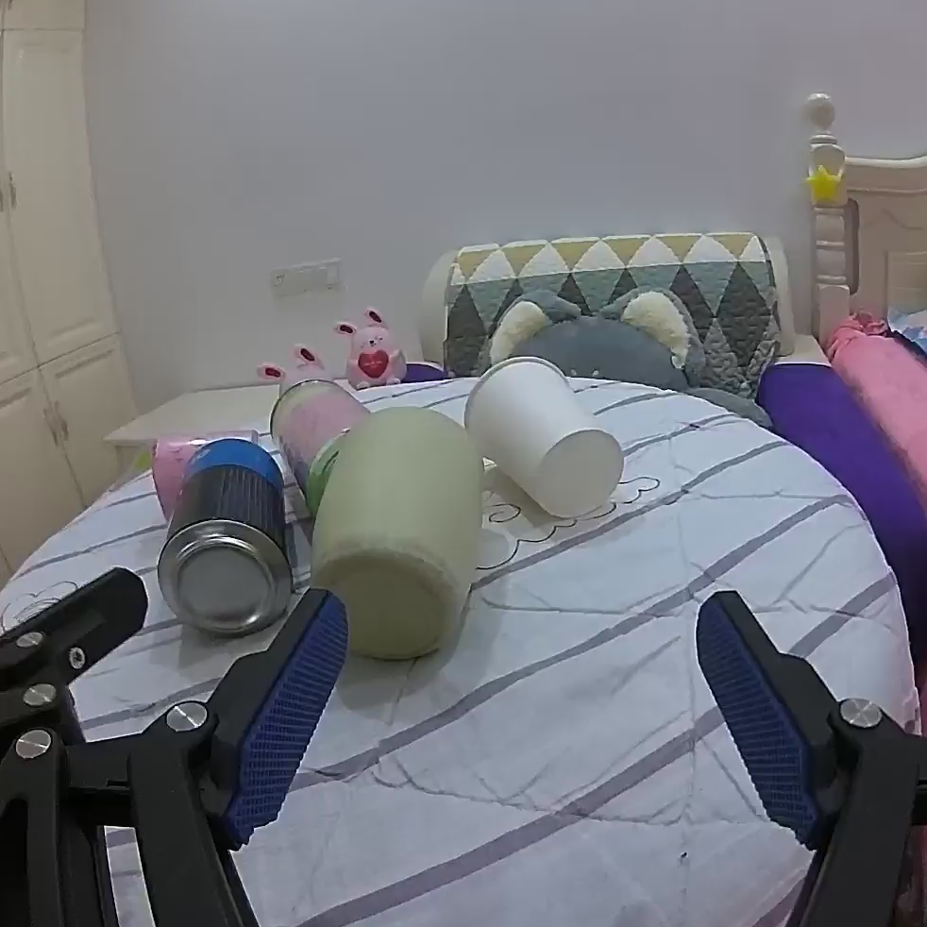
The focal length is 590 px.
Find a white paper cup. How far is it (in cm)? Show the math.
Position in the image: (527, 418)
Endpoints: (503, 471), (582, 406)
Span in pixels = sqrt((582 - 503)**2 + (471 - 406)**2) = 102 px
True span ~ 5.5 cm
Distance from the camera = focal length * true span / span in pixels = 590 * 5.5 / 102 = 31.8 cm
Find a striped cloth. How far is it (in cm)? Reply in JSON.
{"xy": [521, 827], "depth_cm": 14.3}
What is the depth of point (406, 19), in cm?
106.9
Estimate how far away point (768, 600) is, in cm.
22.1
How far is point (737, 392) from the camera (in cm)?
100.2
